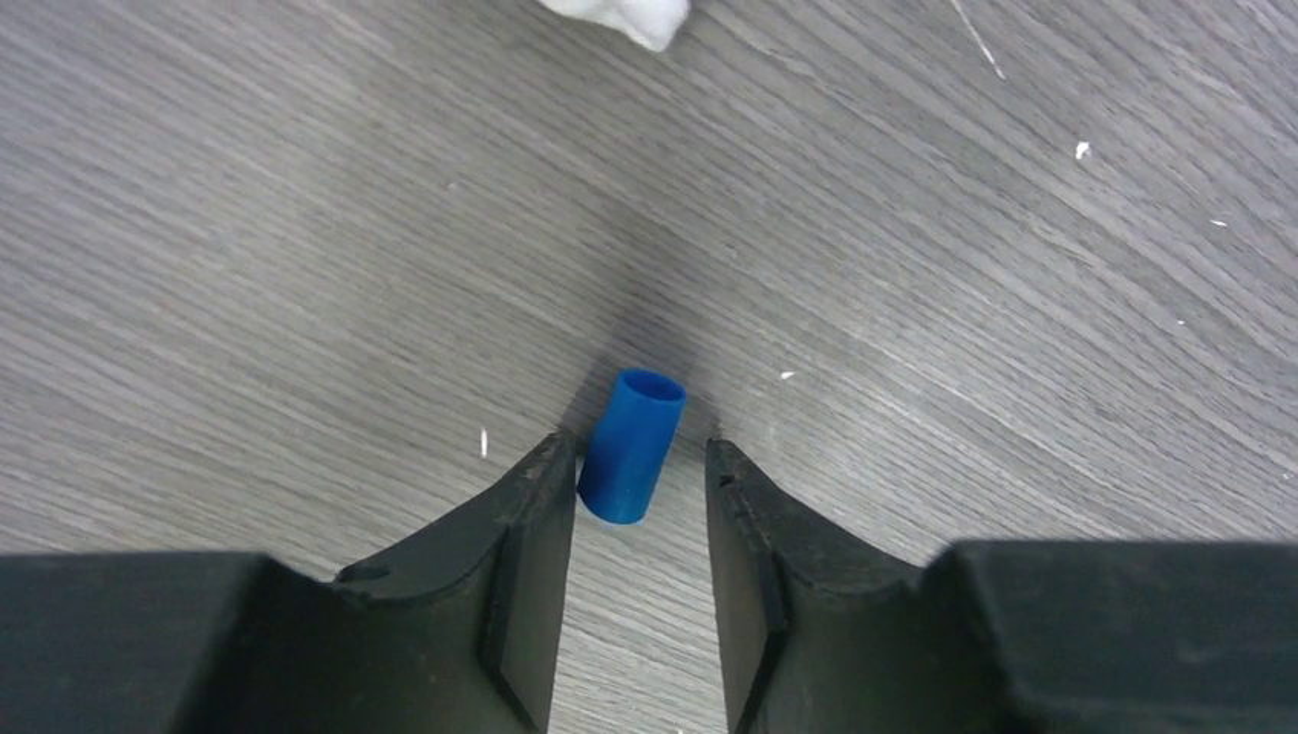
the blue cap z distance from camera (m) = 0.136
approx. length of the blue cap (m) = 0.033
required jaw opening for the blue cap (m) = 0.016
